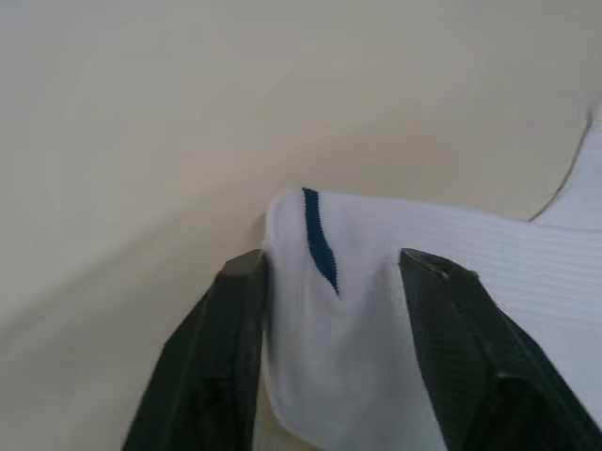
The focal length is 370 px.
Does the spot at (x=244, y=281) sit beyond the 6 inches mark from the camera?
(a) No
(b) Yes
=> (a) No
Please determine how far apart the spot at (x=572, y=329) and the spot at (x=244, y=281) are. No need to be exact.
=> 4 inches
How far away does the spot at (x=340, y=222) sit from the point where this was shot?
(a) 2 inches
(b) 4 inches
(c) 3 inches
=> (b) 4 inches
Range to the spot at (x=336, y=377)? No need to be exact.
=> 4 inches
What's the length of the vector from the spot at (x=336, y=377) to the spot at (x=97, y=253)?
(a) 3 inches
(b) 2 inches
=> (a) 3 inches
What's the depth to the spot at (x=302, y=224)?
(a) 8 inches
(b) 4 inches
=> (b) 4 inches
